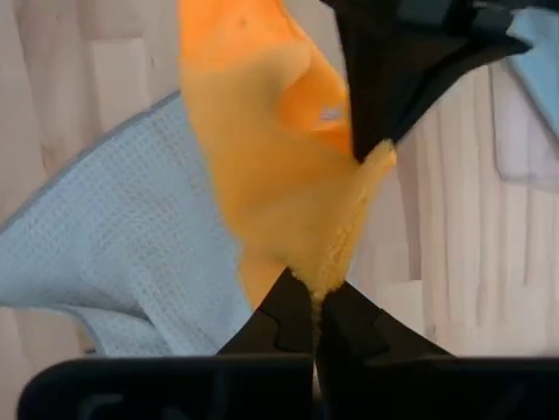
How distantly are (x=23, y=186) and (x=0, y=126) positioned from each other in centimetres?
5.0

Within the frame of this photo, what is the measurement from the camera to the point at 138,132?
1.018 ft

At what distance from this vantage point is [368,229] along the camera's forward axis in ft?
1.166

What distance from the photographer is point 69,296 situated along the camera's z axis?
31.7 centimetres

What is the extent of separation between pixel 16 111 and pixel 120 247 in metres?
0.136

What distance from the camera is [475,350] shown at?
38.9cm

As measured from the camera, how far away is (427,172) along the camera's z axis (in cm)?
35.7

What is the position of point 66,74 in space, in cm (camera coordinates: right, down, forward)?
(-17.2, -11.0, 30.2)

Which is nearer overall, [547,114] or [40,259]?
[40,259]

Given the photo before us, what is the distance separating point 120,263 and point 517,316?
0.396 metres

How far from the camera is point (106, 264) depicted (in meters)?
0.318

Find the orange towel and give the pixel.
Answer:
(331,263)

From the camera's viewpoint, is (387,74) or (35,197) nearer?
(387,74)

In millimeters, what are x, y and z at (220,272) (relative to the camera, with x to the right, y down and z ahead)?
(-50, 54, 324)

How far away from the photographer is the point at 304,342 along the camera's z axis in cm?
6.3

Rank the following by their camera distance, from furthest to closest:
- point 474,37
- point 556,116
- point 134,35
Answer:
1. point 556,116
2. point 134,35
3. point 474,37

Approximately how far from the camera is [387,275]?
1.197ft

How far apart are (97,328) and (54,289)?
54mm
